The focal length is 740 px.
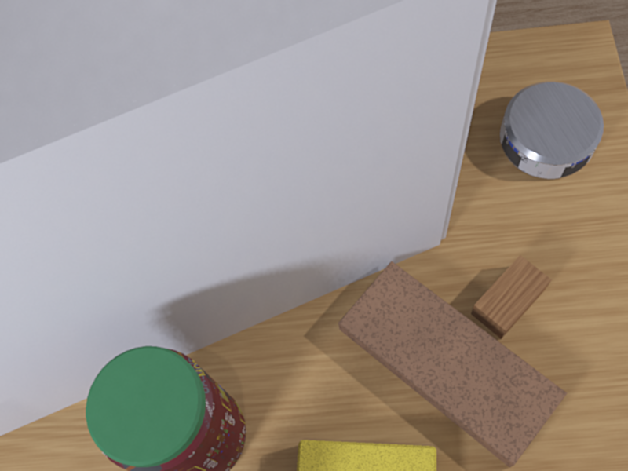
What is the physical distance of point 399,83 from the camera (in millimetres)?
389

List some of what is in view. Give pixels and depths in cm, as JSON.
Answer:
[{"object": "can", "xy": [551, 129], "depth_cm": 64.5}, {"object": "box", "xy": [452, 363], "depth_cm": 58.7}, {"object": "block", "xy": [510, 297], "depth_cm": 60.1}, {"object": "jar", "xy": [163, 414], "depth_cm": 46.1}]

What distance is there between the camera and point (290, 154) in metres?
0.407

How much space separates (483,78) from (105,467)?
0.488 metres

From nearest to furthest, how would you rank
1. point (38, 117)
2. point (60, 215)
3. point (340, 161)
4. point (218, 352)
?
1. point (38, 117)
2. point (60, 215)
3. point (340, 161)
4. point (218, 352)

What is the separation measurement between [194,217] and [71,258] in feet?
0.233

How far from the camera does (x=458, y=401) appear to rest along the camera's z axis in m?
0.576

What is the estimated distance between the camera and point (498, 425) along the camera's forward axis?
56.6 centimetres

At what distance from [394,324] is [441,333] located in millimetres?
38

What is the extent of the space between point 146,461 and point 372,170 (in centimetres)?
22.7

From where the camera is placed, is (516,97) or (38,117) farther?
(516,97)

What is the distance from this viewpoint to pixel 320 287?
622mm

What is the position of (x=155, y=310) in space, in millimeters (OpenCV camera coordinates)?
(-112, 53, 521)

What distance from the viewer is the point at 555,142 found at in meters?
0.640

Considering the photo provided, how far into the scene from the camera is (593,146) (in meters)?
0.638

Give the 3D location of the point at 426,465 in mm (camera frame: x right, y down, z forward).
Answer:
(85, 173, 558)

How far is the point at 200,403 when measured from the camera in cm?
46.3

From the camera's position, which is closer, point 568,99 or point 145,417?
point 145,417
